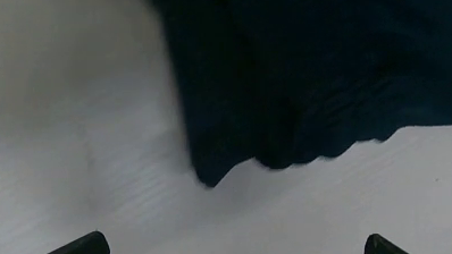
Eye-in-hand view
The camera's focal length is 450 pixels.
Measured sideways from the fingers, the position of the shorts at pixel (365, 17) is 4.8 cm to the right.
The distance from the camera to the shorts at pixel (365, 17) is 16.5 cm.
